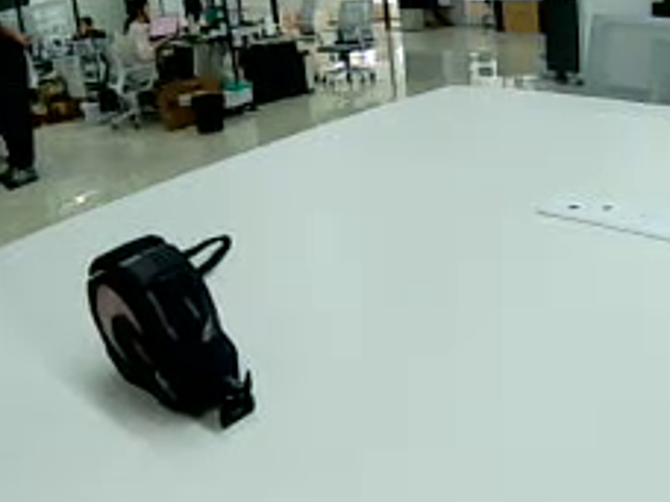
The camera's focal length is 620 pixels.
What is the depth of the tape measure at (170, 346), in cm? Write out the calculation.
Actual size ≈ 9.4 cm
Edges: (154, 237), (180, 411)
Size in pixels = √((180 − 154)² + (411 − 237)²) = 176 px
Depth = focal length × actual size / size in pixels = 620 × 9.4 / 176 = 33.1 cm
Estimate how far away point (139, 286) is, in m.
0.311
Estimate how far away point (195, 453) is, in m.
0.302
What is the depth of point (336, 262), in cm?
48.4
